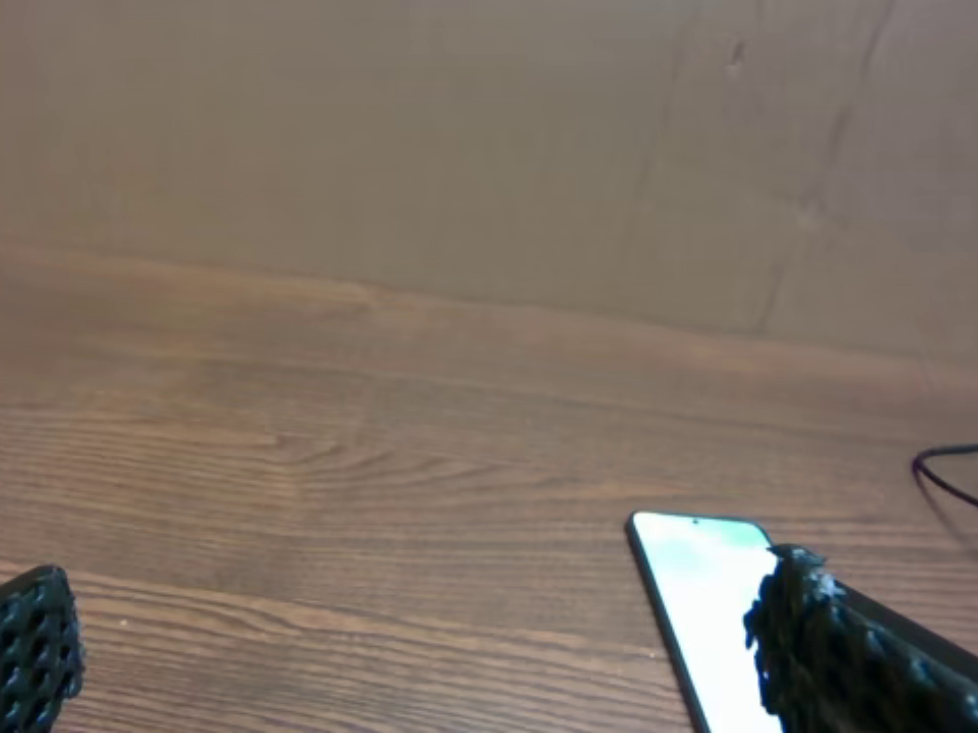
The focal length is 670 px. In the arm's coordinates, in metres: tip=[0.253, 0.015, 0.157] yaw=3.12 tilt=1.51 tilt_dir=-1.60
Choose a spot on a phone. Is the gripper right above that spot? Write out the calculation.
Phone: at (705, 560)
Going straight down, the gripper lands: below the image
Gap right in the image ~ 0.178 m
Gap up in the image ~ 0.180 m
Image right, in the arm's axes = (cos(yaw), sin(yaw)) = (cos(3.12), sin(3.12)) = (-1.000, 0.022)
Image up, in the arm's axes = (-sin(yaw), cos(yaw)) = (-0.022, -1.000)
Move = gap right * image right + gap up * image up = 0.178 * (-1.000, 0.022) + 0.180 * (-0.022, -1.000) = (-0.182, -0.176) m
Goal = tip + move = (0.253, 0.015) + (-0.182, -0.176) = (0.071, -0.161) m
Length of the move = sqrt((-0.182)**2 + (-0.176)**2) = 0.253 m
Lined up (within 0.02 m)? 0.253 >= 0.02, so no
